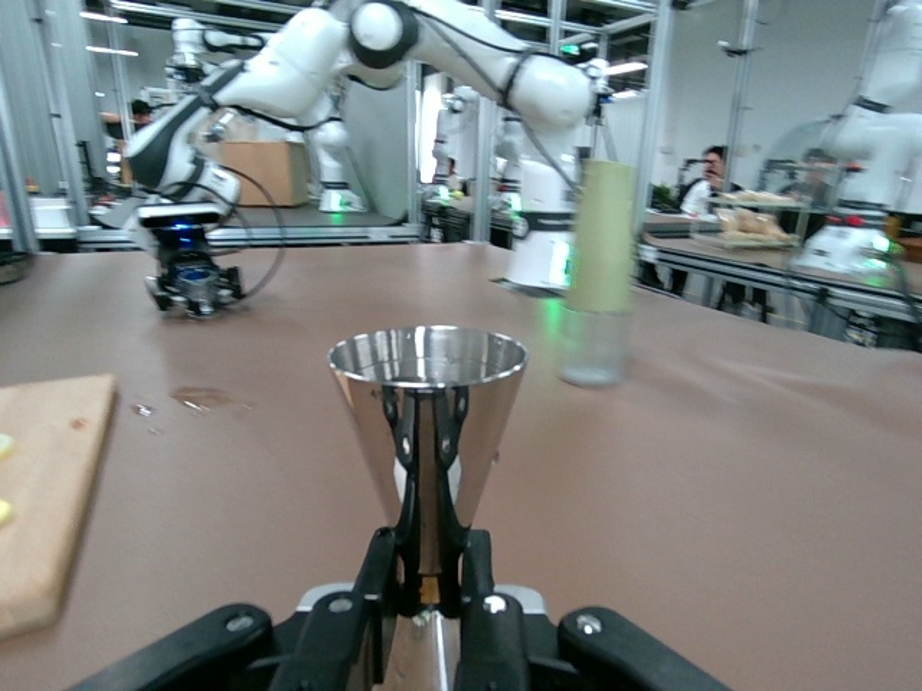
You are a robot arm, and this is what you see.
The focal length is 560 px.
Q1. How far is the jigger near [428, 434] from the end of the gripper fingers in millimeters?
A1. 61 millimeters.

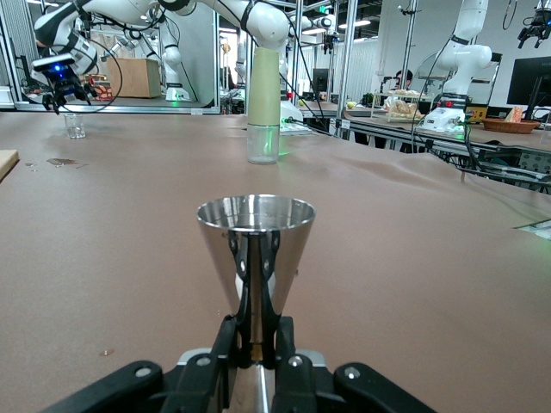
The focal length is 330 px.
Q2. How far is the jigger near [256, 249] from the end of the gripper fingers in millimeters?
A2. 64 millimeters.

